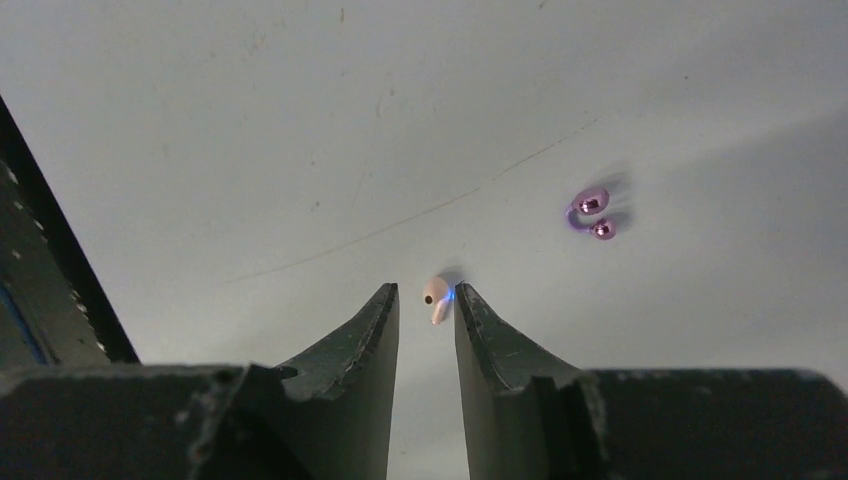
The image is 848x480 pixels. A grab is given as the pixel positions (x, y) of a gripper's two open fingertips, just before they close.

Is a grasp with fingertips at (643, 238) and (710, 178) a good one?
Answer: No

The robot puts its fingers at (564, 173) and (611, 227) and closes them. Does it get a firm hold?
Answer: No

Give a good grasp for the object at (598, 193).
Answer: [[565, 239], [613, 156]]

